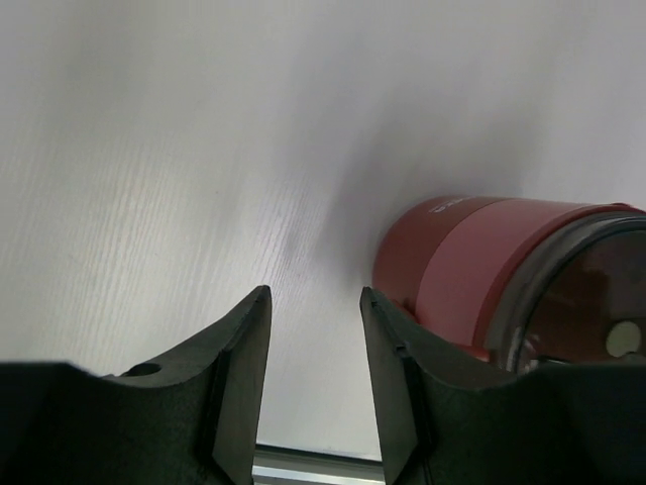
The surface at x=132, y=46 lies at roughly eleven inches from the camera.
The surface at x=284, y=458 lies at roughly fourteen inches from the camera.
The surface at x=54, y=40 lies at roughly ten inches from the camera.
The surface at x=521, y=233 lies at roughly eight inches from the camera.
